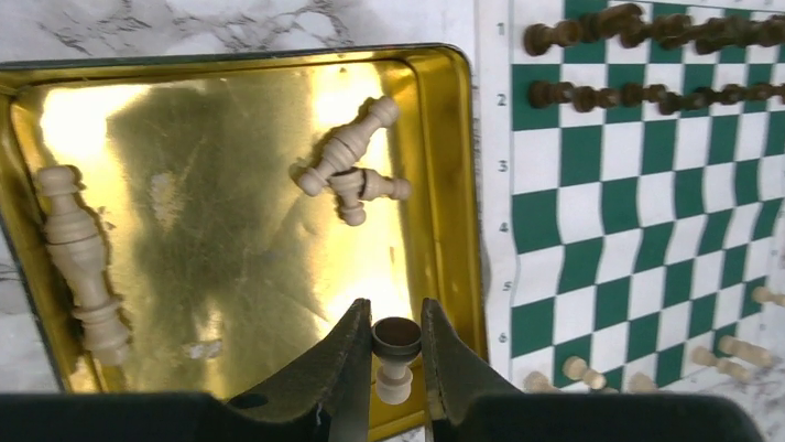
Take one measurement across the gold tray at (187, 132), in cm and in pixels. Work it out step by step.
True size ~ 16.9 cm
Edges: (7, 236), (475, 214)
Apparent size = sqrt((475 - 7)**2 + (236 - 214)**2) = 469 px
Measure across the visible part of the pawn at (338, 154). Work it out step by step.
True size ~ 6.0 cm
Edges: (303, 190), (392, 100)
Apparent size = sqrt((392 - 303)**2 + (190 - 100)**2) = 127 px
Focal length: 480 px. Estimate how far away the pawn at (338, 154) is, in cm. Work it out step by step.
Distance = focal length * true size / apparent size = 480 * 6.0 / 127 = 22.7 cm
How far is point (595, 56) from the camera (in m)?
0.29
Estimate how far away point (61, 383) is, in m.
0.16
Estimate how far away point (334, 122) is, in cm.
22.7
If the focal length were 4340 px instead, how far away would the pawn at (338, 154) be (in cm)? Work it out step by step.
Distance = focal length * true size / apparent size = 4340 * 6.0 / 127 = 205.0 cm
